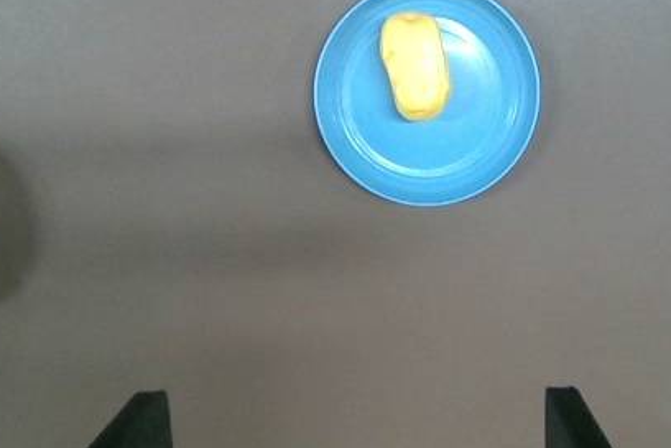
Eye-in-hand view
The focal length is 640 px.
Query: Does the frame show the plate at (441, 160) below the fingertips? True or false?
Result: False.
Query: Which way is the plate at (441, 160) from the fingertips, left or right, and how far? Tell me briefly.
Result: Probably 53 millimetres right.
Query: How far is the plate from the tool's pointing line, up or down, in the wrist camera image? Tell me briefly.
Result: About 17 millimetres up.
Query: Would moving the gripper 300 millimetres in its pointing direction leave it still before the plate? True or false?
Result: True
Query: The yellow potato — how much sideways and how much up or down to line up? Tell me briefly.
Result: 25 millimetres right and 114 millimetres up, then it's aligned.
